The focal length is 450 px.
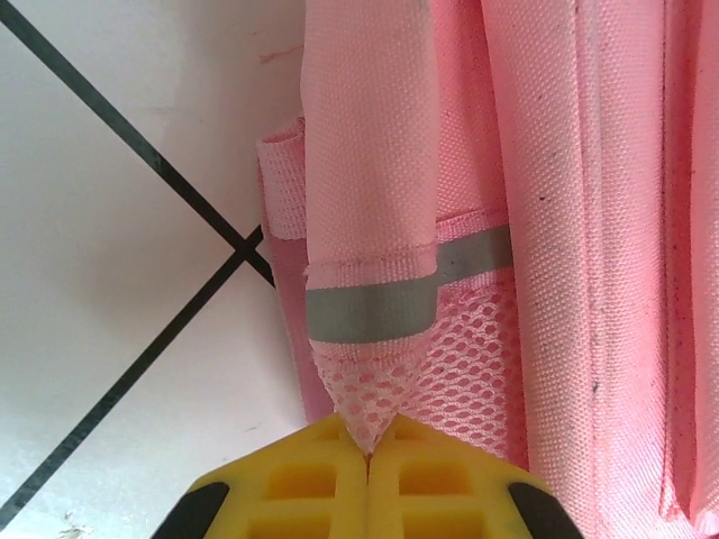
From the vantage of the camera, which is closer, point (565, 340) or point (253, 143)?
point (565, 340)

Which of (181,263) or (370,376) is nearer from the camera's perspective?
(370,376)

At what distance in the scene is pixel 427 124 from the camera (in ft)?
0.249

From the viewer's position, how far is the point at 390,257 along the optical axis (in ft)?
0.251

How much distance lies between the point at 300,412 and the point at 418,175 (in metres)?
0.098

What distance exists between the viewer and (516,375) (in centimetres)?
10.1

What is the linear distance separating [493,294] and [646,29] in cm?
5.9

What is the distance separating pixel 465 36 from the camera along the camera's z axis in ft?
0.291

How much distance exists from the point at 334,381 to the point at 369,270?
2.1 cm

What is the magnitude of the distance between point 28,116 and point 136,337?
0.180ft

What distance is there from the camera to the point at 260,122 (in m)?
0.123

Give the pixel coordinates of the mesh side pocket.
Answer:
(472, 359)

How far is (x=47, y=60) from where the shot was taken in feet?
0.305

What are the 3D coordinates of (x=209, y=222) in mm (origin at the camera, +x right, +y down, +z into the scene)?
(-40, -13, 119)

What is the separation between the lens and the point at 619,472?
0.323ft

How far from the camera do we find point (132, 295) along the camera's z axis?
110 millimetres

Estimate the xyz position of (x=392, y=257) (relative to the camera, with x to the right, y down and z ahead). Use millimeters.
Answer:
(6, -2, 77)
